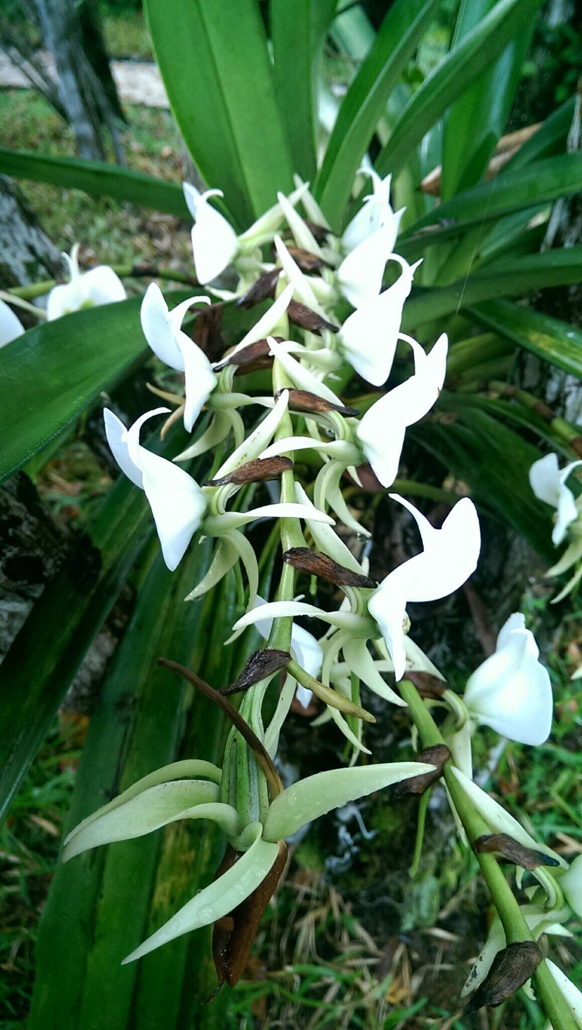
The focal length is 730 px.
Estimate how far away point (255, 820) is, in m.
0.195
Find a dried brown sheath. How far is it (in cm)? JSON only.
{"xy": [243, 920], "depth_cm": 18.5}
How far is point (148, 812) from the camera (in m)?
0.188
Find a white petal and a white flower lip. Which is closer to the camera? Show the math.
White petal: pixel (330, 793), depth ≈ 18.2 cm
White flower lip: pixel (425, 572), depth ≈ 20.7 cm
Comparison: 18.2 < 20.7
Closer: white petal
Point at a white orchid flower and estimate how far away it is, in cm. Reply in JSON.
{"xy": [252, 838], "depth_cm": 18.9}
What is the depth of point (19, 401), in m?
0.288
